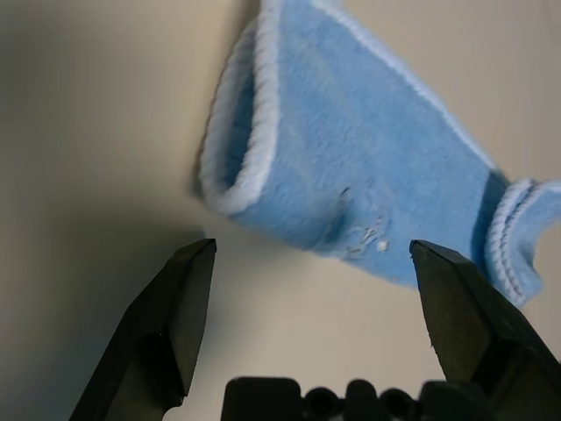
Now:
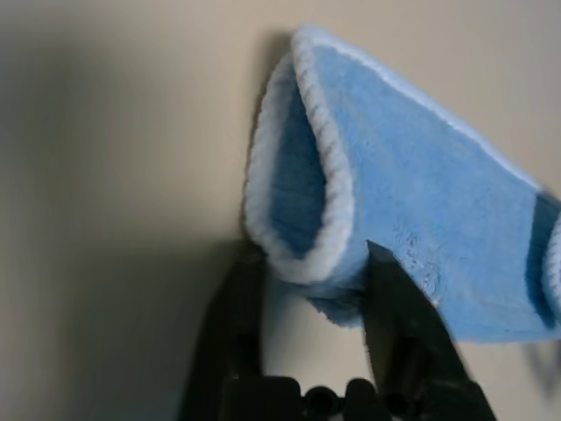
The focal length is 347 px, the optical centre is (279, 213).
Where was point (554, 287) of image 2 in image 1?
[494, 252]
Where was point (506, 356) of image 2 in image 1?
hidden
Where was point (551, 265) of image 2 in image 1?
[494, 233]
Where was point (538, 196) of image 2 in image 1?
[491, 172]
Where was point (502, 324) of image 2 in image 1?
hidden
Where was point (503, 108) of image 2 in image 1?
[469, 87]
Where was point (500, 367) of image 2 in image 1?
hidden
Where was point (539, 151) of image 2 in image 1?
[499, 134]
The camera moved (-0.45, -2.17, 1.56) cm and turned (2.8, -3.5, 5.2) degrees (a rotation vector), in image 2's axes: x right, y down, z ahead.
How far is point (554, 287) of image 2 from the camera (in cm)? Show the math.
Same point in image 1: (494, 252)
Lens distortion: small
With the camera's turn undone = (494, 252) rotated by (-2.8, 3.5, -5.2) degrees = (529, 250)
Disparity in y = 250 − 287 = -37 px
Pixels from centre = 250 − 213 = 37 px
Depth = (focal length × move down − pixels from centre × move ahead) ÷ disparity = (347 × (-2.17) − 37 × 1.56) ÷ (-37) = (-752.99 − 57.72) ÷ (-37) = -810.71 ÷ (-37) = 21.9 cm
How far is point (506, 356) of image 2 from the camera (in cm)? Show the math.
Same point in image 1: hidden, so can't triangulate
Depth ≈ 22.5 cm
